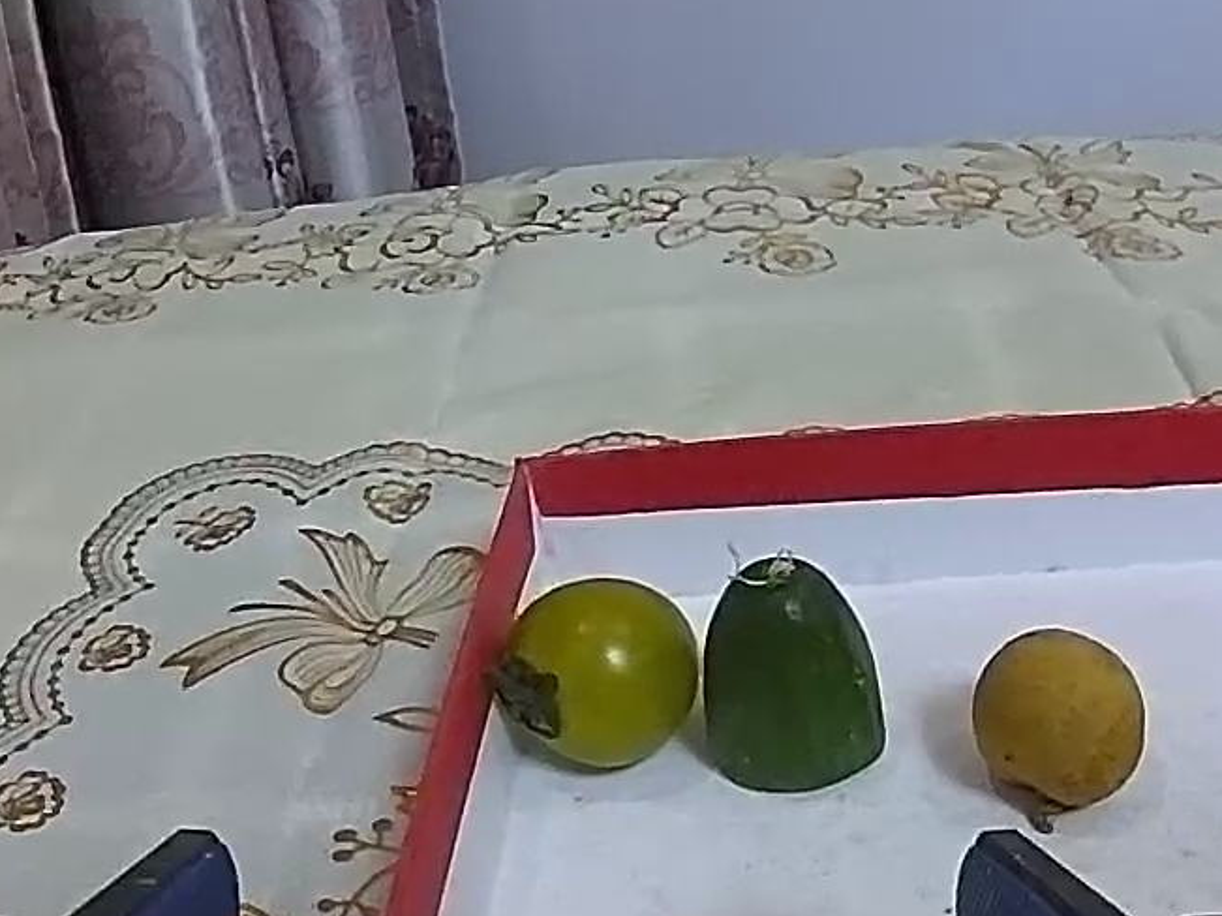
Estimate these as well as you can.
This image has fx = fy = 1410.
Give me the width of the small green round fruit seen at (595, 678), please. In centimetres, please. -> Close to 3.4 centimetres.
